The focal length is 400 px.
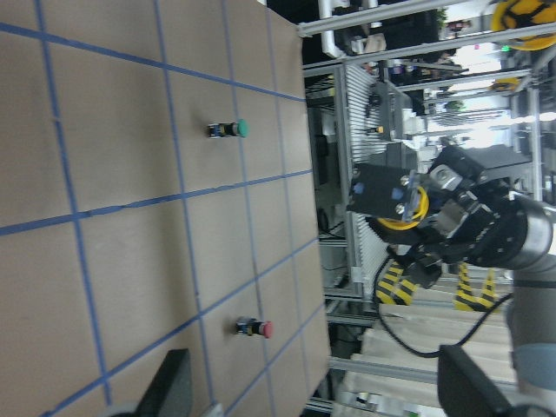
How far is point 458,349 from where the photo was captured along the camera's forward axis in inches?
5.29

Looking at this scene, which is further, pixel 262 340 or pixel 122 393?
pixel 262 340

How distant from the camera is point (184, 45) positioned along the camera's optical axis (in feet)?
2.579

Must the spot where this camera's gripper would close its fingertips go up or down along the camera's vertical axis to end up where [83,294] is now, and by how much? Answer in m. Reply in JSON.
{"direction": "down", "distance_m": 0.062}

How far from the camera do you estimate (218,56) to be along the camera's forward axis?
0.896 m

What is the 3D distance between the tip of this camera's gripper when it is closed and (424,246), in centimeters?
23.3

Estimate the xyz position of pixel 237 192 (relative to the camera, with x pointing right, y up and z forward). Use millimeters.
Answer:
(-102, 42, 956)

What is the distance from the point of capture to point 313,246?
140.1cm

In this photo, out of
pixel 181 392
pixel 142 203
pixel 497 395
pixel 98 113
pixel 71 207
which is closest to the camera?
pixel 497 395

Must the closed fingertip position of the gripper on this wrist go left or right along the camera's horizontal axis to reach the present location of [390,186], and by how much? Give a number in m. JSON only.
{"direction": "right", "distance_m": 0.071}

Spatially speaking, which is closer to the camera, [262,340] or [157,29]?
[157,29]

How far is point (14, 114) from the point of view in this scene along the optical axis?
487 millimetres

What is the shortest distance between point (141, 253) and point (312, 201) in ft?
2.656

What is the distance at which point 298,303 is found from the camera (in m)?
1.269

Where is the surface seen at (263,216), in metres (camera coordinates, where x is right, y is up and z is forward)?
(-0.045, -0.017, 1.072)

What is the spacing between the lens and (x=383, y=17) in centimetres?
122.6

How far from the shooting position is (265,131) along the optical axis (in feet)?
3.575

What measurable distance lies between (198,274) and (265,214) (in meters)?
0.317

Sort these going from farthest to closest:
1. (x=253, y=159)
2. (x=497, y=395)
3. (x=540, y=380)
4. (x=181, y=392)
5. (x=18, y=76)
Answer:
(x=253, y=159) > (x=18, y=76) > (x=540, y=380) > (x=181, y=392) > (x=497, y=395)

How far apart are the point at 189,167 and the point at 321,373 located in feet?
3.249

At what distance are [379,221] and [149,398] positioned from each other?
0.265 metres

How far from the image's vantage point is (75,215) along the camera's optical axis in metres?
0.561

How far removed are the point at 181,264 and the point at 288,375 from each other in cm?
61.8

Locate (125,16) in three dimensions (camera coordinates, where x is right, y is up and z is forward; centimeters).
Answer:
(-25.0, 31.3, 65.0)

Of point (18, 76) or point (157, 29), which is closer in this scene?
point (18, 76)

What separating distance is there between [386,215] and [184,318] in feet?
1.852

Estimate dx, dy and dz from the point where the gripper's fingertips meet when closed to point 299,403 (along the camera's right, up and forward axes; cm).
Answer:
(4.6, -54.6, 109.7)
